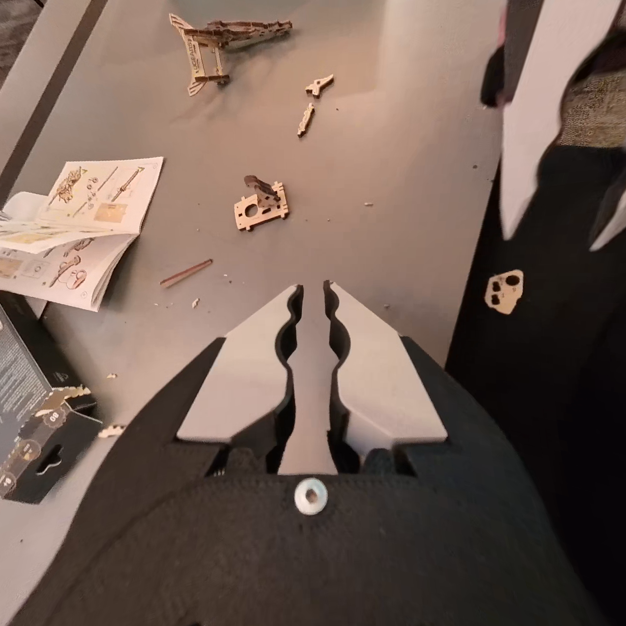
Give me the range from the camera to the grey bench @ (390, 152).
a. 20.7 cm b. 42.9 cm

a.

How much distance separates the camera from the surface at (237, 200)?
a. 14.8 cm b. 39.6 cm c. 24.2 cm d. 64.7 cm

c.

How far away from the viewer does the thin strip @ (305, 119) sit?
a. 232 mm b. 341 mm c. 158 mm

a.

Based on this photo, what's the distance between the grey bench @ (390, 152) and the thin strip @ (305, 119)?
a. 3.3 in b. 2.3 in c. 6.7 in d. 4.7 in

a.

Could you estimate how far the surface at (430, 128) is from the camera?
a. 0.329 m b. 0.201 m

b.

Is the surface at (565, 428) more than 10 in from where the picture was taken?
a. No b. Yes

a.

